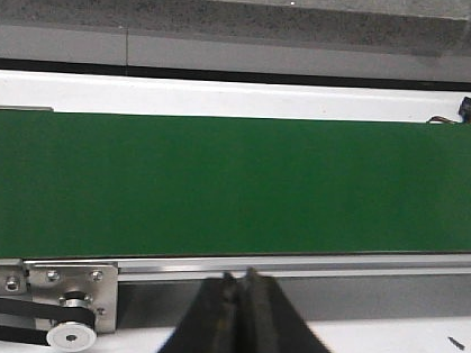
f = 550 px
Along the direction of approach, how far does the green conveyor belt lie ahead of the tips? Give it in centimeters. Tell me briefly.
About 24.9 centimetres, forward only.

can u tell if the green conveyor belt is left or right of gripper
Tell me briefly.
Hmm, left.

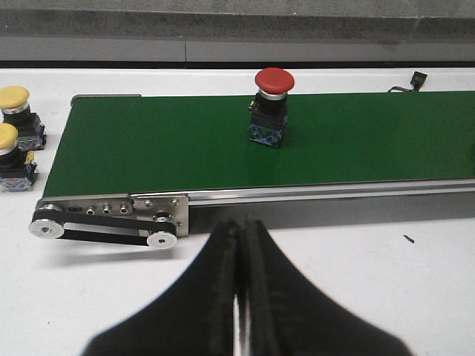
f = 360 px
Along the direction of approach, how far does the green conveyor belt lie ahead of the tips? Give it in centimeters. Tell me briefly.
About 26.7 centimetres, forward only.

can u tell if the green conveyor belt is left or right of gripper
Tell me briefly.
Hmm, left.

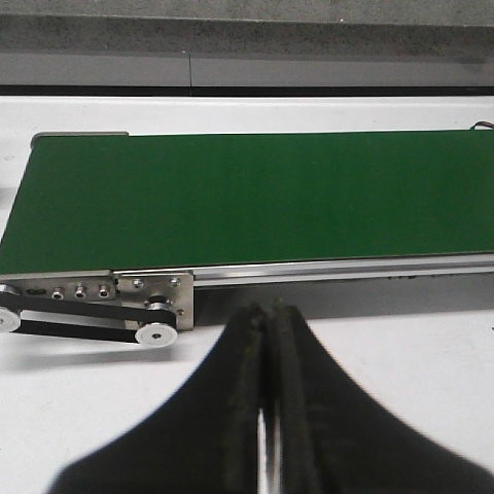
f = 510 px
Along the direction of approach, how far does the green conveyor belt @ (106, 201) lie ahead of the tips? Give it in centimeters. Tell me briefly.
About 26.8 centimetres, forward only.

can u tell if the green conveyor belt is left or right of gripper
Tell me briefly.
Hmm, left.

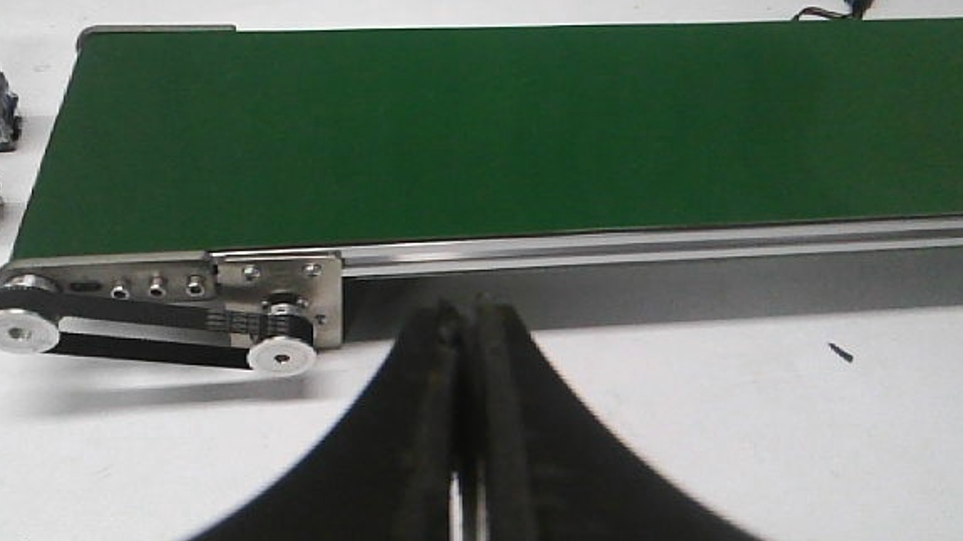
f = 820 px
Along the direction of approach, how far does the green conveyor belt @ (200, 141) lie ahead of the tips? Give it in centimeters. Tell me briefly.
About 26.6 centimetres, forward only.

can u tell if the green conveyor belt is left or right of gripper
Tell me briefly.
Hmm, left.

